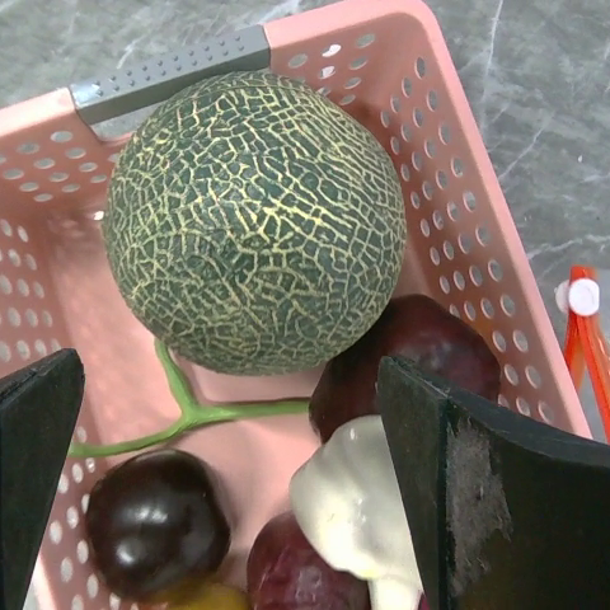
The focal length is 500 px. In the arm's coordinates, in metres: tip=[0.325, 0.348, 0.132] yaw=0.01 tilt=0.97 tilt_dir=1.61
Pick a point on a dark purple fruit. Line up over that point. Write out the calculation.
Dark purple fruit: pixel (414, 329)
Going straight down, the gripper lands at: (242, 356)
Error right in the picture ≈ 0.068 m
Error up in the picture ≈ 0.010 m
Picture right, in the arm's axes = (cos(yaw), sin(yaw)) = (cos(0.01), sin(0.01)) = (1.000, 0.010)
Picture up, in the arm's axes = (-sin(yaw), cos(yaw)) = (-0.010, 1.000)
Move = error right × picture right + error up × picture up = 0.068 × (1.000, 0.010) + 0.010 × (-0.010, 1.000) = (0.068, 0.011) m
New position = tip + move = (0.325, 0.348) + (0.068, 0.011) = (0.393, 0.359) m
Distance to move = √(0.068² + 0.011²) = 0.069 m
Lined up already (within 0.02 m)? 0.069 ≥ 0.02, so no
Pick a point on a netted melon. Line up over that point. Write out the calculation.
Netted melon: pixel (254, 221)
Going straight down, the gripper lands at: (242, 356)
Error right in the picture ≈ 0.005 m
Error up in the picture ≈ 0.040 m
Picture right, in the arm's axes = (cos(yaw), sin(yaw)) = (cos(0.01), sin(0.01)) = (1.000, 0.010)
Picture up, in the arm's axes = (-sin(yaw), cos(yaw)) = (-0.010, 1.000)
Move = error right × picture right + error up × picture up = 0.005 × (1.000, 0.010) + 0.040 × (-0.010, 1.000) = (0.005, 0.040) m
New position = tip + move = (0.325, 0.348) + (0.005, 0.040) = (0.330, 0.388) m
Distance to move = √(0.005² + 0.040²) = 0.040 m
Lined up already (within 0.02 m)? 0.040 ≥ 0.02, so no
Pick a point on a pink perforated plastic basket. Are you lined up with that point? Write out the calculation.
Pink perforated plastic basket: pixel (14, 178)
Going straight down, the gripper lands at: (242, 356)
Error right in the picture ≈ -0.101 m
Error up in the picture ≈ 0.076 m
Picture right, in the arm's axes = (cos(yaw), sin(yaw)) = (cos(0.01), sin(0.01)) = (1.000, 0.010)
Picture up, in the arm's axes = (-sin(yaw), cos(yaw)) = (-0.010, 1.000)
Move = error right × picture right + error up × picture up = -0.101 × (1.000, 0.010) + 0.076 × (-0.010, 1.000) = (-0.102, 0.075) m
New position = tip + move = (0.325, 0.348) + (-0.102, 0.075) = (0.223, 0.423) m
Distance to move = √((-0.102)² + 0.075²) = 0.127 m
Lined up (within 0.02 m)? 0.127 ≥ 0.02, so no
